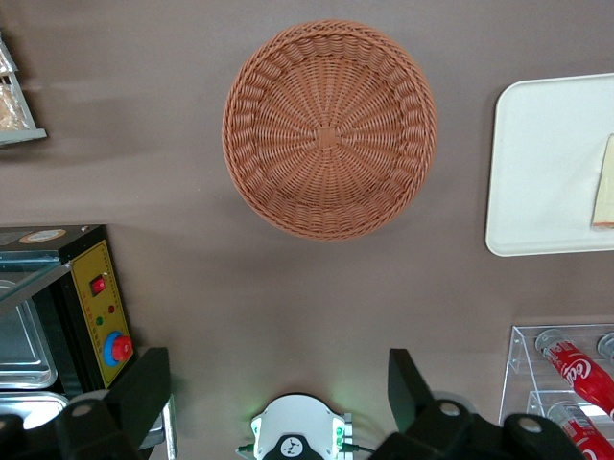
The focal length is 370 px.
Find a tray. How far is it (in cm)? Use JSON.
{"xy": [554, 122], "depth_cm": 53.5}
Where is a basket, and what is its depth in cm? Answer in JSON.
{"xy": [329, 131], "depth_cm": 54.2}
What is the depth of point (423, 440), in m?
0.088
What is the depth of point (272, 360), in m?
0.705
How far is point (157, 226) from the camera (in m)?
0.623
